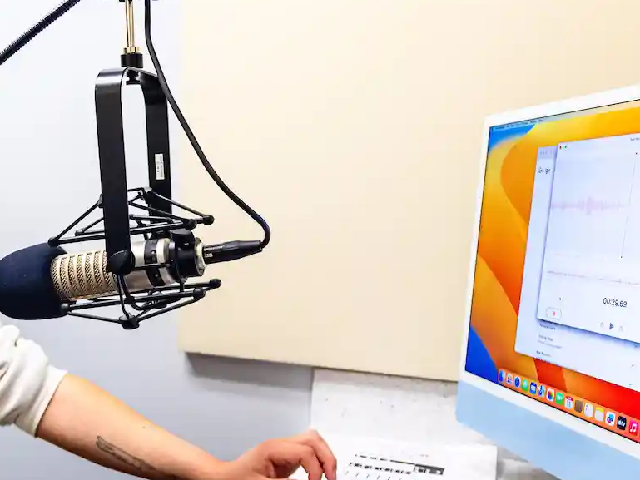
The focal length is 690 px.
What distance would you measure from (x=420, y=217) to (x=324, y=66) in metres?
0.28

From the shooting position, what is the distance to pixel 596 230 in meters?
0.75

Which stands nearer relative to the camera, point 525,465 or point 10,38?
point 525,465

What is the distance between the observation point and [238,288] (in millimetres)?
1183

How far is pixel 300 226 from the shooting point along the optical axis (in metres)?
1.15

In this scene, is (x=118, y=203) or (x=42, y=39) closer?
(x=118, y=203)

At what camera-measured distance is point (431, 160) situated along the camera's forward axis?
1089 millimetres

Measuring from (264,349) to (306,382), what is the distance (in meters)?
0.09

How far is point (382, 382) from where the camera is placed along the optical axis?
1.15m

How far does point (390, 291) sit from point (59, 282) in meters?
0.70

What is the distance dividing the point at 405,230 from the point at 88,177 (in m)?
0.58

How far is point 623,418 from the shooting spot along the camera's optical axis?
0.71m

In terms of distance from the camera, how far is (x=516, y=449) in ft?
2.80

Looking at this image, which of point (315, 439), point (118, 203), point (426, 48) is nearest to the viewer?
point (118, 203)

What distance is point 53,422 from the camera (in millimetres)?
1007

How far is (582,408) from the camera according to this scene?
30.0 inches

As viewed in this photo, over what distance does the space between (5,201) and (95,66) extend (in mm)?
325

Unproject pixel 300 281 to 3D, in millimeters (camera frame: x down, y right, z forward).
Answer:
(71, -36, 1160)

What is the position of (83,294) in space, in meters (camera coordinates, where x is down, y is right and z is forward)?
(0.04, -0.18, 0.50)

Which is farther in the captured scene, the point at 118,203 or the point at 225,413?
the point at 225,413

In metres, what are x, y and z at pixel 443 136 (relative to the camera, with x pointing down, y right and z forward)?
(-0.16, 0.18, 1.08)

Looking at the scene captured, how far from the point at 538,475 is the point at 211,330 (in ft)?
1.84

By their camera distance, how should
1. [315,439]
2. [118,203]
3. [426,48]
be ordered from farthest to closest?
[426,48]
[315,439]
[118,203]
